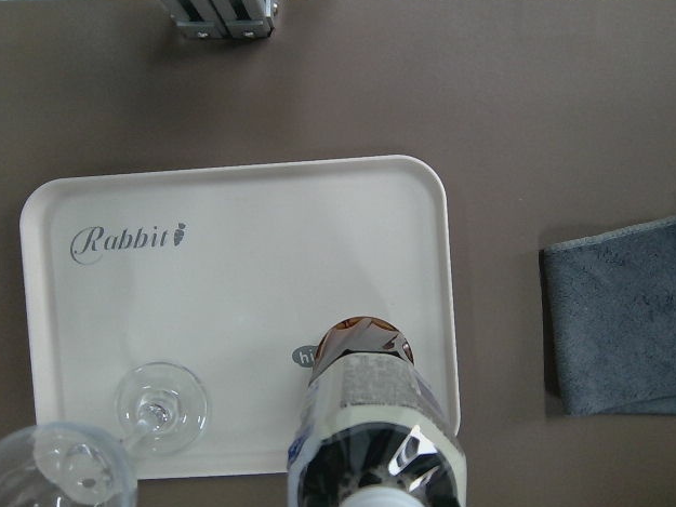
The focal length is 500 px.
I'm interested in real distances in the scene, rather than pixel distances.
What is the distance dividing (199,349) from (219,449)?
7.5 centimetres

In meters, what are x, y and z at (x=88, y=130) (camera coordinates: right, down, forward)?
(-0.185, -0.091, 0.369)

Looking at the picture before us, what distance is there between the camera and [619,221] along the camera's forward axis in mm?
358

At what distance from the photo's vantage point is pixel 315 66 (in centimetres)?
36.3

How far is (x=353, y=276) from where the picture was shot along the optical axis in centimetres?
36.5

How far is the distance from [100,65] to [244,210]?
0.152 metres

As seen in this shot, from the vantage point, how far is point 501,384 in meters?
0.365

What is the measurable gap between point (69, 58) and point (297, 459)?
33.1 cm

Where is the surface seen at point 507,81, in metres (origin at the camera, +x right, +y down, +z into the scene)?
(0.122, -0.124, 0.359)

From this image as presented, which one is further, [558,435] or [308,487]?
[558,435]

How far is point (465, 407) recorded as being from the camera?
0.365 m

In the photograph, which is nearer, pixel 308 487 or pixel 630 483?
pixel 308 487

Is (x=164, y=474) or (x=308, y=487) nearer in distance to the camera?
(x=308, y=487)

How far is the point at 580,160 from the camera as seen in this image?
359 millimetres

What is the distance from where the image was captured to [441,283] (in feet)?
1.190

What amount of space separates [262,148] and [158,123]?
0.079 m

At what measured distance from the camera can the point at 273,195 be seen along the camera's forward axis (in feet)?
1.198

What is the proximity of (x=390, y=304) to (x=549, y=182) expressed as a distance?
0.144m

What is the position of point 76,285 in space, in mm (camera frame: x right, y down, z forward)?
(-194, 24, 371)

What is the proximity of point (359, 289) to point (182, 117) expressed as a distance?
181 mm

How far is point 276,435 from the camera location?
36.8 centimetres
